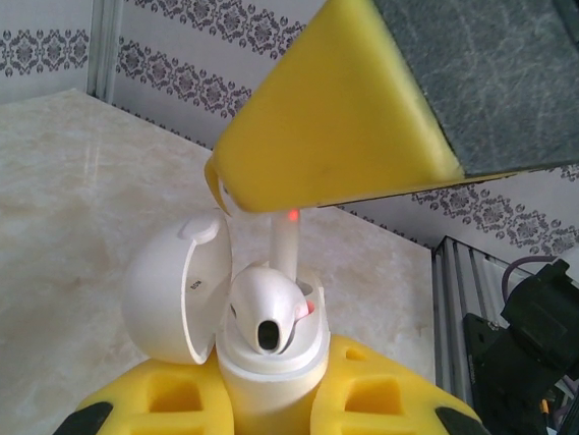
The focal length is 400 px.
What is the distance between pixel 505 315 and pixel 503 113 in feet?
1.311

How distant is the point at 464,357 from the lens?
0.467 m

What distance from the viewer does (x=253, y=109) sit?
0.227ft

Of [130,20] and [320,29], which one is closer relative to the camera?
[320,29]

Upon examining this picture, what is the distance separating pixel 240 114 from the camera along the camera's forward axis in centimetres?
7.1

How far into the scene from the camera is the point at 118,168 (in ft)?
1.820

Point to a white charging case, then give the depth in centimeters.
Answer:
(274, 370), 6.5 centimeters

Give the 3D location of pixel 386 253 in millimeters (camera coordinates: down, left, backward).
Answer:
(53, -144, -608)

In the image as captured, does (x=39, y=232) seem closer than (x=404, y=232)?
Yes

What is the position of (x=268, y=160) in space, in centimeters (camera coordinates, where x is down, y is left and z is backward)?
(-1.0, 0.4, -7.1)

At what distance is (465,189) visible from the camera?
68.4 cm

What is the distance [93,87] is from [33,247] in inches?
20.02

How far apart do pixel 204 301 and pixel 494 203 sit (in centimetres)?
70.3

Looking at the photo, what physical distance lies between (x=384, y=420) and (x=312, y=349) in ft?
0.051

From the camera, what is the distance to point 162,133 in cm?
69.4

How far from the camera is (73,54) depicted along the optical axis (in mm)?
708

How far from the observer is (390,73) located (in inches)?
2.33
